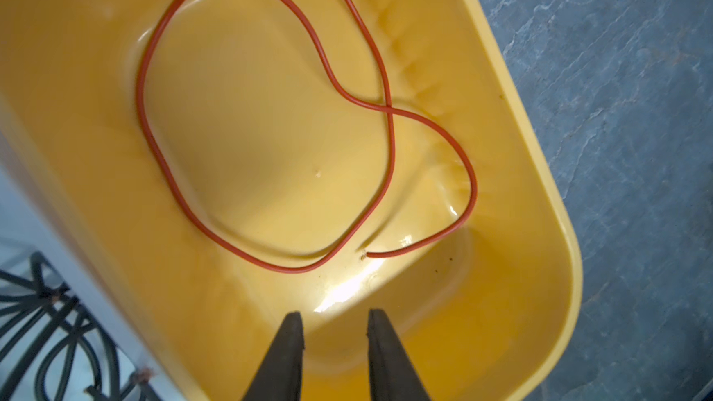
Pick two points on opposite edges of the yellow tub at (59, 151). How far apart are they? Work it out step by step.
Real span ≈ 19.1 cm
Edge pixels: (34, 175), (551, 175)
Span in pixels = 551 - 34 = 517 px
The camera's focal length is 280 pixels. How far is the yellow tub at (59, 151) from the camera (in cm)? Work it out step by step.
Depth = focal length * real span / span in pixels = 280 * 19.1 / 517 = 10.3 cm
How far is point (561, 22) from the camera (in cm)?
19.1
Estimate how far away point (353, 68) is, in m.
0.164
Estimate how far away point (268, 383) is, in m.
0.064
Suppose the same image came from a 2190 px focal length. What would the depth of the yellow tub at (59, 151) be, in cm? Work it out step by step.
Depth = focal length * real span / span in pixels = 2190 * 19.1 / 517 = 80.9 cm
